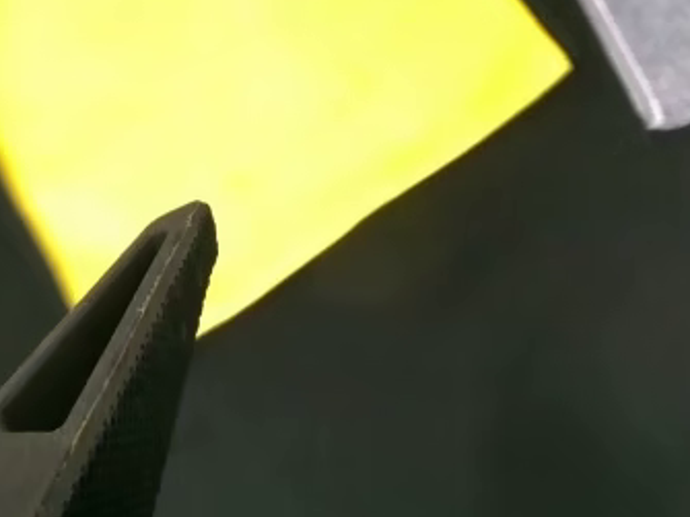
**Question:** How far away from the viewer does the spot at pixel [460, 480] sit, in inches?
**Answer:** 13 in

**Question:** With the spot at pixel [151, 322] as zero, what's the depth of the spot at pixel [499, 511], in inches?
**Answer:** 9 in

**Question:** need distance the spot at pixel [499, 511] to the spot at pixel [266, 112]
(in inches)
**Answer:** 10 in

**Question:** How far back from the lens is the spot at pixel [546, 73], in inches?
**Answer:** 13 in

**Question:** Can you measure the spot at pixel [546, 73] to the spot at pixel [347, 17], in inches?
**Answer:** 4 in

